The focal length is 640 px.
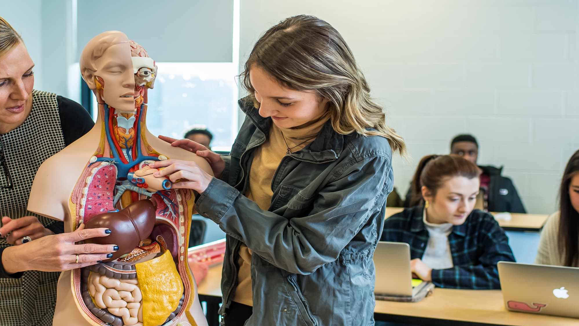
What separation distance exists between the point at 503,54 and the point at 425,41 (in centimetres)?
58

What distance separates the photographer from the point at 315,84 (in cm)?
122

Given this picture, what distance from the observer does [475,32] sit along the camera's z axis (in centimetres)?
497

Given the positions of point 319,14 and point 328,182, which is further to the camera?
point 319,14

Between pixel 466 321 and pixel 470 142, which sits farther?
pixel 470 142

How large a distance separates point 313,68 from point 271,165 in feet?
0.88

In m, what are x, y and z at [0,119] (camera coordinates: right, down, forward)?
(-0.63, -0.10, 1.36)

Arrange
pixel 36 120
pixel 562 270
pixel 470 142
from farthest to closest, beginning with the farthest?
pixel 470 142 > pixel 562 270 > pixel 36 120

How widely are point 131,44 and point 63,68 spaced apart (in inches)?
197

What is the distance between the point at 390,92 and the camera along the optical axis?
205 inches

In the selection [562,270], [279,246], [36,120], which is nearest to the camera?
[279,246]

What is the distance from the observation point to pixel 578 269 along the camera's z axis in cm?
200

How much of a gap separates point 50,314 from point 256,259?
1.88 ft

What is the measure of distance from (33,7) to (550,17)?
4412 millimetres

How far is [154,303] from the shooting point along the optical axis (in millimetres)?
1294

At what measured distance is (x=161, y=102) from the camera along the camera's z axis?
589 centimetres

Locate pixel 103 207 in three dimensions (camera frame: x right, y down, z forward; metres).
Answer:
(-0.38, 0.09, 1.29)

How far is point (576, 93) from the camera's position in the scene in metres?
4.81

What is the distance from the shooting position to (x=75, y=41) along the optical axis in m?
6.03

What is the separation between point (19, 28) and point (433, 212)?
4.52 m

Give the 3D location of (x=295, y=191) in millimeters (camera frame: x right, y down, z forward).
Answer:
(12, 59, 1324)

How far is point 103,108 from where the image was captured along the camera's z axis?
131 centimetres

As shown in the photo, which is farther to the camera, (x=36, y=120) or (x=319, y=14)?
(x=319, y=14)
